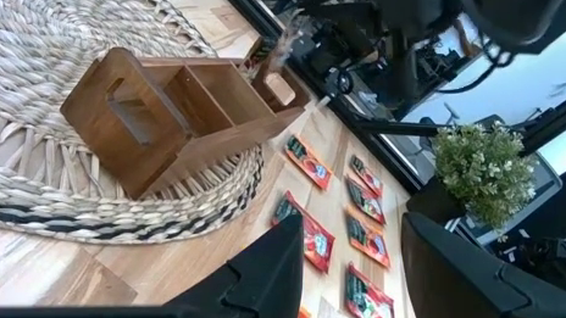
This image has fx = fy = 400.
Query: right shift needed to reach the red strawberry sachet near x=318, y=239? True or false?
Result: False.
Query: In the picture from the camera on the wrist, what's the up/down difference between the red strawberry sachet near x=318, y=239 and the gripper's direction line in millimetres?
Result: 156 mm down.
